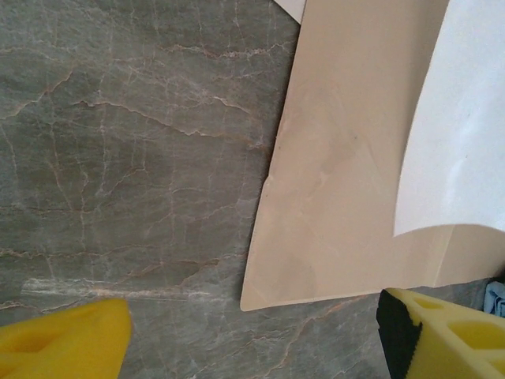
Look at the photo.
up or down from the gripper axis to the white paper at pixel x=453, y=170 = down
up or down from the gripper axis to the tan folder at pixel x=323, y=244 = down
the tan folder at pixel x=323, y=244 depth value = 9.7 inches
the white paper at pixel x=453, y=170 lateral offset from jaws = right: 8.0 inches
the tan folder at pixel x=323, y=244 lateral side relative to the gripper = right
